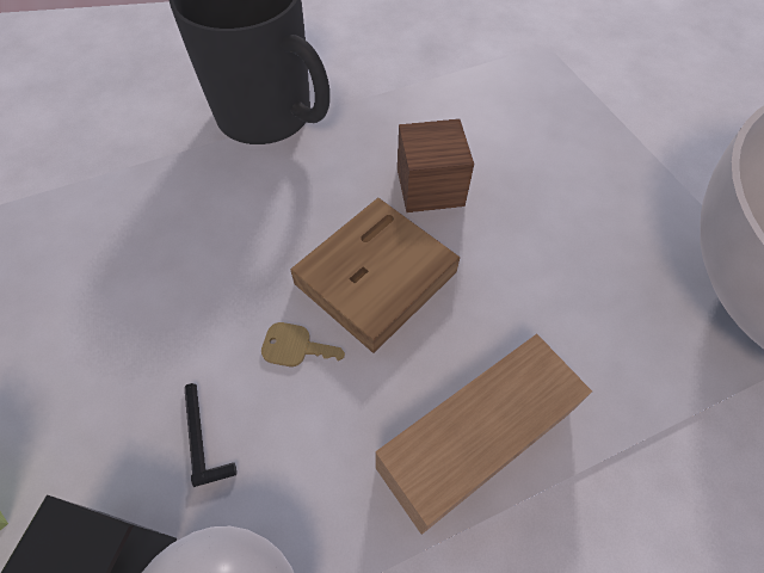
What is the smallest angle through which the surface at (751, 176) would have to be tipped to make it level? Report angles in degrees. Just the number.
61
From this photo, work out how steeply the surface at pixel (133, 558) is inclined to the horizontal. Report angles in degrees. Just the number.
90
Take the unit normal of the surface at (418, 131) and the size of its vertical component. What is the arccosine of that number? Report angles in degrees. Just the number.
0
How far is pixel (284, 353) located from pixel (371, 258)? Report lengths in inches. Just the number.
3
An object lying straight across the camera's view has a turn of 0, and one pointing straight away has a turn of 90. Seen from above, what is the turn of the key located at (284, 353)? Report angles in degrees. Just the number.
12
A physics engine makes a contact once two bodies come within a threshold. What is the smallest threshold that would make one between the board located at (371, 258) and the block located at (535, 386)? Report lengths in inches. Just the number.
2
